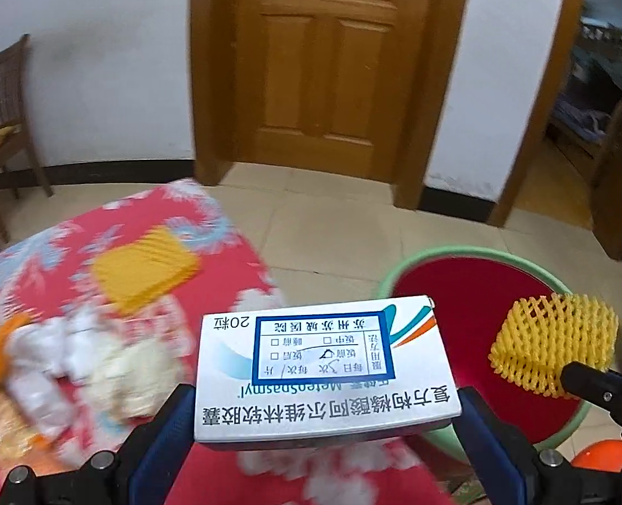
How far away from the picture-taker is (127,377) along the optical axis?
0.158 meters

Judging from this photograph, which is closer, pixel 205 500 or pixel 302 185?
pixel 205 500

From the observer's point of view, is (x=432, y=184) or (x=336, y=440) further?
(x=432, y=184)

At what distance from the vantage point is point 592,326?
0.472 ft

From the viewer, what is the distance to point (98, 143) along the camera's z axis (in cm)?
137.2

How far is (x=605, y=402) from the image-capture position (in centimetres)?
11.1

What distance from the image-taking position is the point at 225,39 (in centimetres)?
117.9

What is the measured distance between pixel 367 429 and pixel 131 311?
0.721 feet

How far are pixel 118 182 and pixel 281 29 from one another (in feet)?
3.466

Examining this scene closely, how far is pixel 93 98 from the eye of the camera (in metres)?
1.220

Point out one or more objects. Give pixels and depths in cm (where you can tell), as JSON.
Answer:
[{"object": "white medicine box", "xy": [325, 366], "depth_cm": 10.9}, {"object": "red bucket", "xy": [466, 295], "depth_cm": 38.8}, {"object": "yellow foam net", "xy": [554, 343]}]

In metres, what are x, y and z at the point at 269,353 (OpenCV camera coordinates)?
(-0.015, 0.035, 0.113)

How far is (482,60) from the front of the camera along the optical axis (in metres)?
0.976

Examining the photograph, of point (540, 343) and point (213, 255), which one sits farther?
point (213, 255)

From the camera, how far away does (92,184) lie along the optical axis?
151.2 cm

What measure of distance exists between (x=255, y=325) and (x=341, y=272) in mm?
985

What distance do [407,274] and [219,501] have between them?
0.876 feet

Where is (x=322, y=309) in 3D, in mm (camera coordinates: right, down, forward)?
(4, 21, 127)
